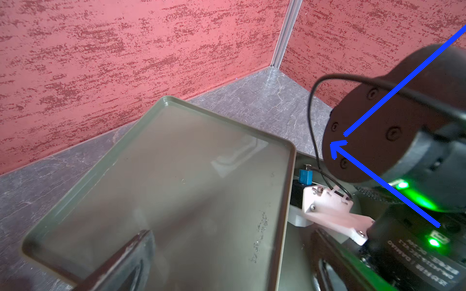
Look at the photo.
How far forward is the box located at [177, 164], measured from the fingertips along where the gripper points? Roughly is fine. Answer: ~0.10 meters
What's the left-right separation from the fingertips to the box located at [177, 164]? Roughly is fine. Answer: 0.06 meters left
